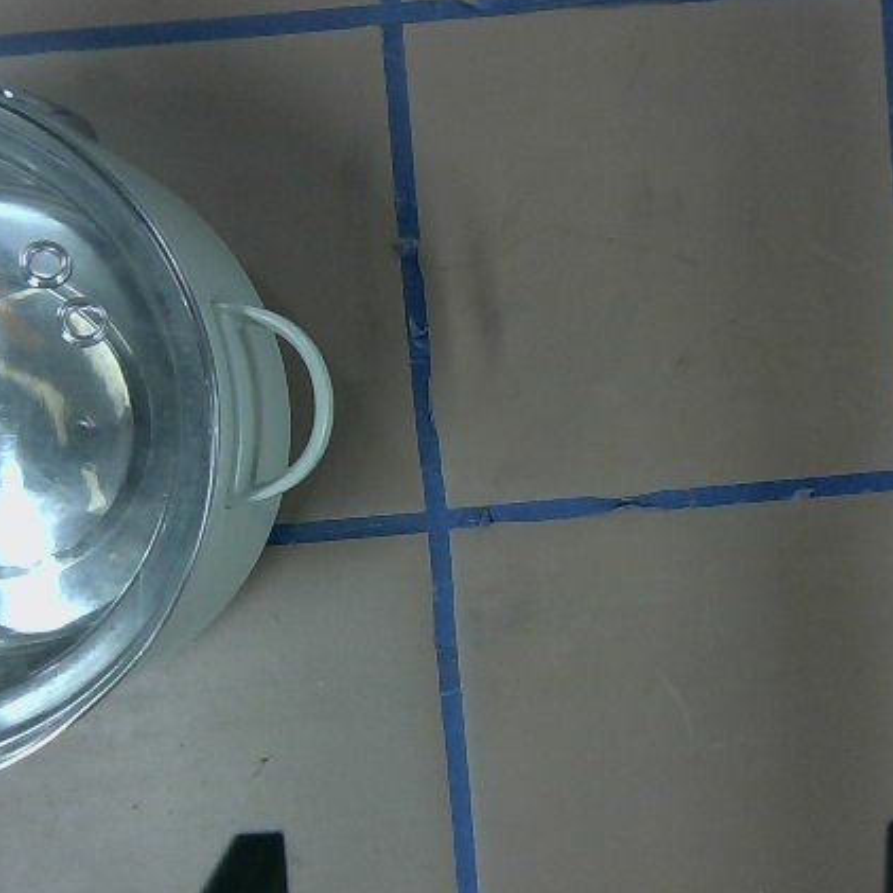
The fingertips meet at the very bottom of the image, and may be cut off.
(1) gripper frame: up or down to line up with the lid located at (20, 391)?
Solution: up
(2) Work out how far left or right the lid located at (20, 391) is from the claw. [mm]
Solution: left 214 millimetres
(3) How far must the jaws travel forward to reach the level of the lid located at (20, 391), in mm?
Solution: 253 millimetres
